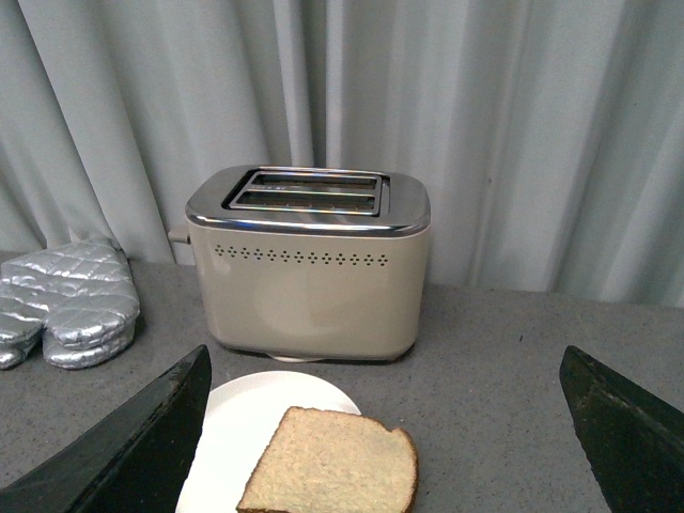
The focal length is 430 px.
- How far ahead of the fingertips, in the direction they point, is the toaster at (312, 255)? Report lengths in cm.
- Roughly 28 cm
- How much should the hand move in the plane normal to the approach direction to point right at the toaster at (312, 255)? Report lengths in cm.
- Left 4 cm, down 13 cm
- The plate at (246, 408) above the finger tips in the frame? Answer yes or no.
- No
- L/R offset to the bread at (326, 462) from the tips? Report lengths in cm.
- Left 2 cm
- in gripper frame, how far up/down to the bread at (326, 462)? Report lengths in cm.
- Down 26 cm
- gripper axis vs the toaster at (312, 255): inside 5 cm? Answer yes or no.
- No
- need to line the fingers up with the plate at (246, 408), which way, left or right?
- Left
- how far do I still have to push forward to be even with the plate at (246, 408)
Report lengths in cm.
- Roughly 23 cm
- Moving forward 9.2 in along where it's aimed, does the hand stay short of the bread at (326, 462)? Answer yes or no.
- No
